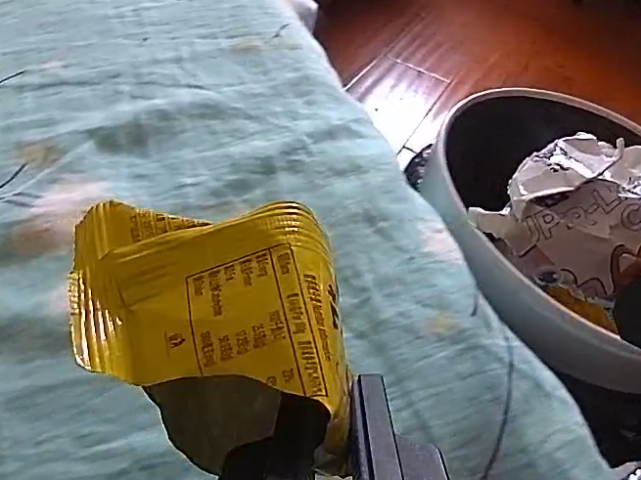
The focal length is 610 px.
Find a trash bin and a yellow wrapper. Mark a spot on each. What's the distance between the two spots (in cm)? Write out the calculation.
Trash bin: at (639, 408), depth ≈ 24.1 cm
Yellow wrapper: at (177, 306), depth ≈ 10.6 cm
Gap across the image ≈ 18.1 cm
Depth gap = 24.1 - 10.6 = 13.5 cm
Total distance = √(gap across the image² + depth gap²) = √(18.1² + 13.5²) = 22.6 cm
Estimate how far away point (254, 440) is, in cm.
10.3
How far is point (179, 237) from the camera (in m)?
0.115
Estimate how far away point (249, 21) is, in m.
0.319
